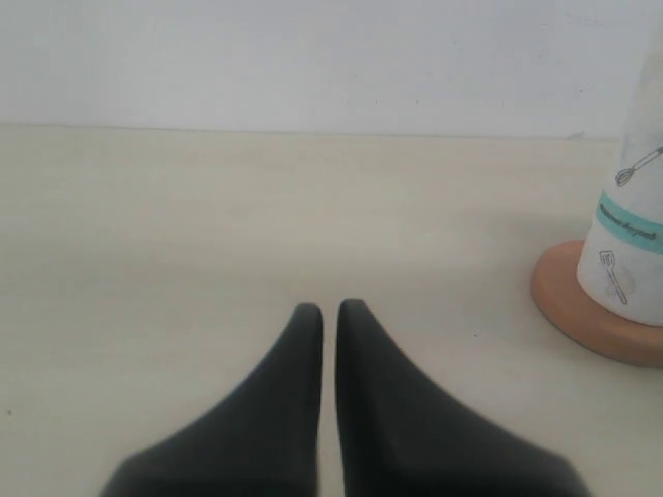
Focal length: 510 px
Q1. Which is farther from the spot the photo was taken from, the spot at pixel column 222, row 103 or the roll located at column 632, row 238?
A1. the spot at pixel column 222, row 103

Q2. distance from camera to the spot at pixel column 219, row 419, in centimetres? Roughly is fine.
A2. about 7cm

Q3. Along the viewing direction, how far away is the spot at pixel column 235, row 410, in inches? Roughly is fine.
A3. about 3in

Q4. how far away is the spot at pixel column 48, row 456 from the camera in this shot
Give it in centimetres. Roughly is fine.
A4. about 28cm

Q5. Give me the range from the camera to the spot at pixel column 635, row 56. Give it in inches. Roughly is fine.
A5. about 24in

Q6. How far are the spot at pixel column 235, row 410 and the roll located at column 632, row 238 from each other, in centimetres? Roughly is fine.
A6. about 34cm

